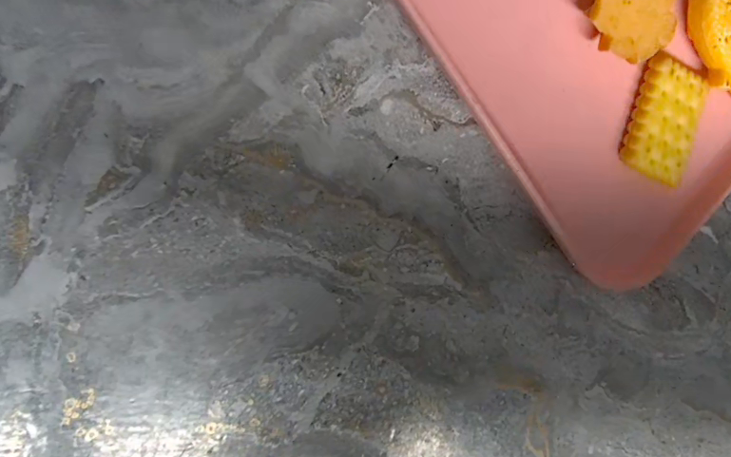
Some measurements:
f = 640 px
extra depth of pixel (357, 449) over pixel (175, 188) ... 3.4cm
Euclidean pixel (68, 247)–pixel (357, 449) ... 12.4cm
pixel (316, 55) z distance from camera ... 22.2cm
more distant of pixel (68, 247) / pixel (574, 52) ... pixel (574, 52)
